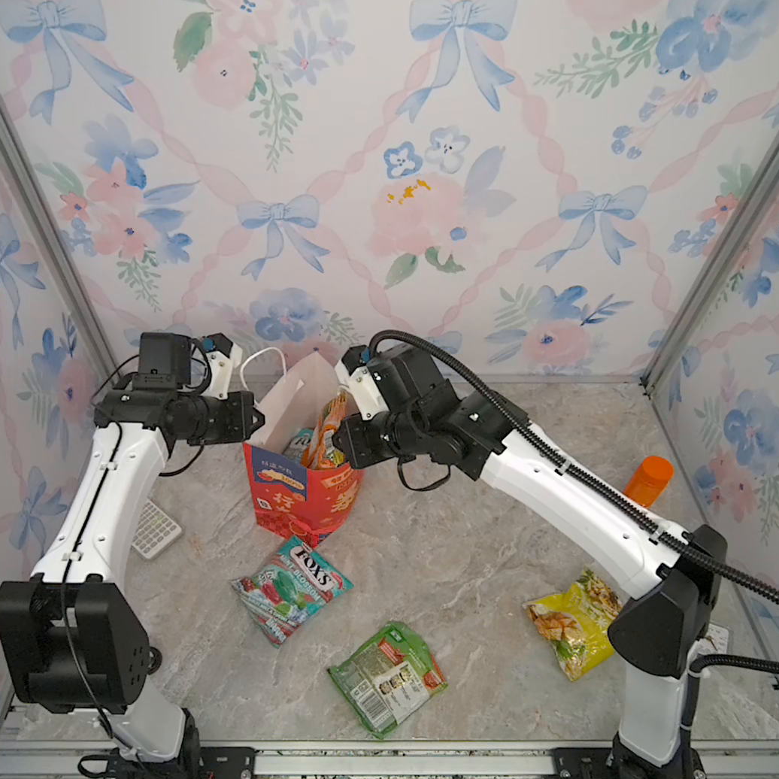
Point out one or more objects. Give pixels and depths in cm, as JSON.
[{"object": "white scientific calculator", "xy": [156, 528], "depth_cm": 98.2}]
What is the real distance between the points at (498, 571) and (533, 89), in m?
0.755
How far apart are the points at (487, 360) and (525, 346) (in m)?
0.085
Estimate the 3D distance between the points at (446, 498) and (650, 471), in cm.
34.8
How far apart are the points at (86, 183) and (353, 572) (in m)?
0.787
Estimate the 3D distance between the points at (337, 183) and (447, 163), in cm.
18.2
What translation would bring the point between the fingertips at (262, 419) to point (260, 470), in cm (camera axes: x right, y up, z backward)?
0.0, -7.5, 1.2
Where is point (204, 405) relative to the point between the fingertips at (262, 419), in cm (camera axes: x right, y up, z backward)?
-5.2, 1.4, 13.2
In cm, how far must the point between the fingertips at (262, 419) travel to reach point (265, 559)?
26.4
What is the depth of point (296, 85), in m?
0.831
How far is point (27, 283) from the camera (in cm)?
95.0
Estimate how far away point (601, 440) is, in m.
1.133
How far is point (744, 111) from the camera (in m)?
0.848
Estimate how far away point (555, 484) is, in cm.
51.3
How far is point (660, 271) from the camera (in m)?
1.065
